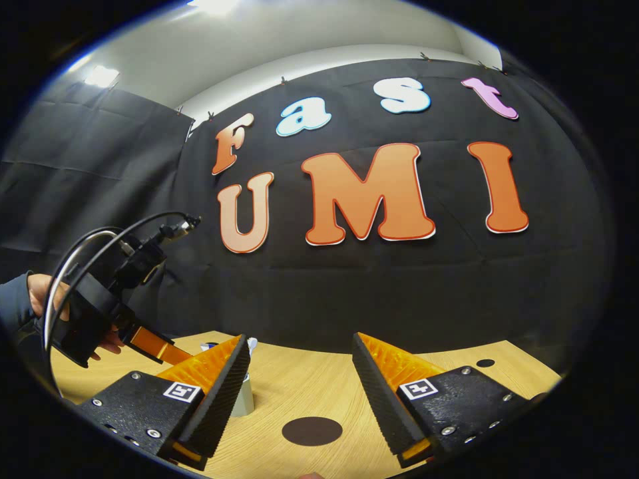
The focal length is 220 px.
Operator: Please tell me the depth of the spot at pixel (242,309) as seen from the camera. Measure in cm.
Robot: 69.5 centimetres
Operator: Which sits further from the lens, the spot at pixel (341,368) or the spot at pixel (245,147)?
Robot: The spot at pixel (245,147)
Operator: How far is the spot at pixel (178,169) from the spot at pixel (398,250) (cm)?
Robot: 108.1 centimetres
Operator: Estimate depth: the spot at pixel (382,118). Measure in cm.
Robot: 54.4 centimetres
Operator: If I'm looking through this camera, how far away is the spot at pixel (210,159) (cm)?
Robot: 86.2 centimetres
